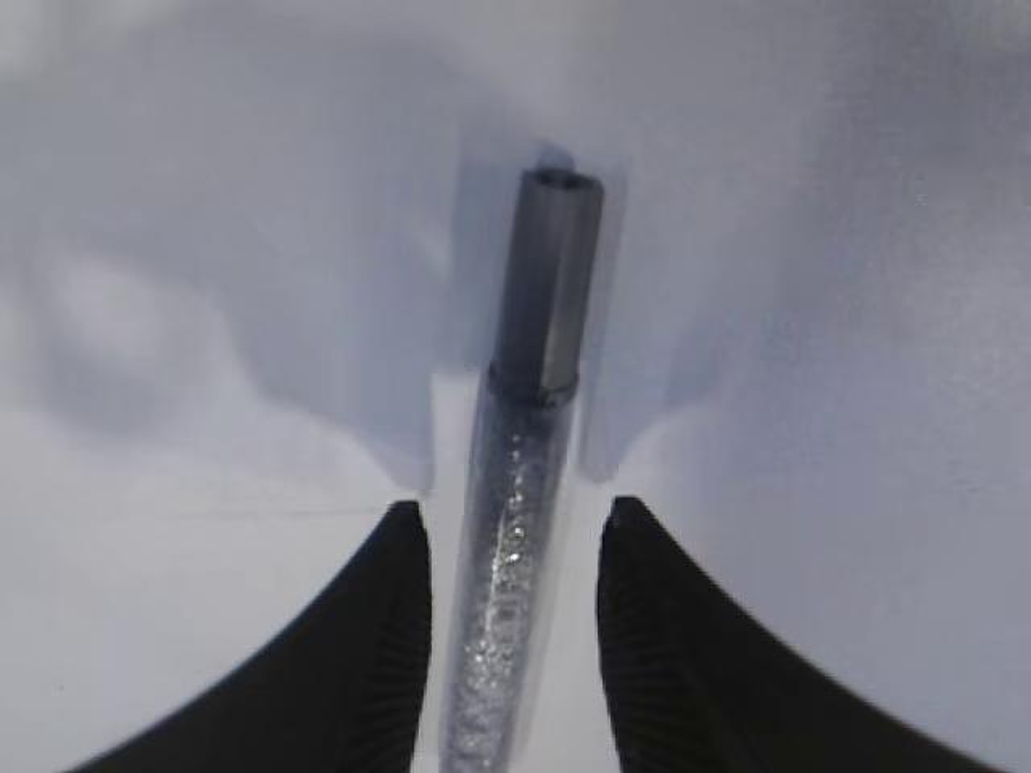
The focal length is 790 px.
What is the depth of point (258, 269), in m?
0.119
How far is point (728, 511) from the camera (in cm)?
14.1
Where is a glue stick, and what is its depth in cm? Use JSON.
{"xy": [513, 598], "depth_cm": 13.8}
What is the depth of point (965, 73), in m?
0.108
